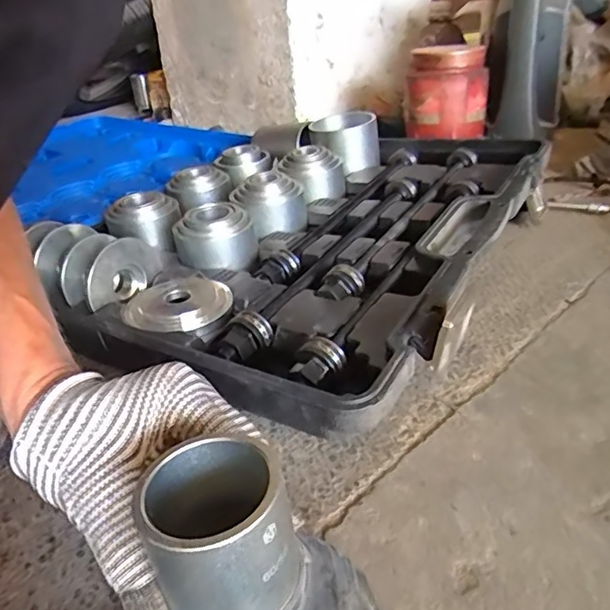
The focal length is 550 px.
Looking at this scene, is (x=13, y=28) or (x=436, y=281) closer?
(x=13, y=28)

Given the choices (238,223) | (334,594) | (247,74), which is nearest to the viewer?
(334,594)

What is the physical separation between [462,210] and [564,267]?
10.7 centimetres

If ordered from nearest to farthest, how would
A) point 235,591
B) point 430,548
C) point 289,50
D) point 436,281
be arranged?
1. point 235,591
2. point 430,548
3. point 436,281
4. point 289,50

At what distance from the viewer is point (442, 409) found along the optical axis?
365 millimetres

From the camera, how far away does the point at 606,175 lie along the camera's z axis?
0.68m

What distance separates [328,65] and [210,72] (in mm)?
244

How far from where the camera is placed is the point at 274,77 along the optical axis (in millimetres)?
931

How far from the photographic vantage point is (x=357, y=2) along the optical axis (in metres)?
0.94

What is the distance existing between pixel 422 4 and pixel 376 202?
64.2 cm

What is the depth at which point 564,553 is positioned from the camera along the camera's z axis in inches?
10.53

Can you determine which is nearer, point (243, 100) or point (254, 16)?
point (254, 16)

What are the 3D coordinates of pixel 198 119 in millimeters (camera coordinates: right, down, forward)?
(-223, -386, 1141)

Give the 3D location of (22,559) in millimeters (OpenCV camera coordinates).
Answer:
(-152, 137, 295)

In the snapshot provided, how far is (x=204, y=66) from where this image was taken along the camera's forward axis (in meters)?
1.05

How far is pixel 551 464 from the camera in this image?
0.32m

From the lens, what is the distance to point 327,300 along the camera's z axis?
43.2cm

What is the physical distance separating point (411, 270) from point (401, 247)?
3.5cm

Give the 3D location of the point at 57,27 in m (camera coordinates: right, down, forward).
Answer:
(-0.080, -0.090, 0.177)

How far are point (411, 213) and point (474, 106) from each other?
0.31 meters

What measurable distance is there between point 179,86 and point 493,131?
660mm

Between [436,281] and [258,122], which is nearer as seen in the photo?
[436,281]

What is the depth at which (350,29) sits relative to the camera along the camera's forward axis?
3.117ft
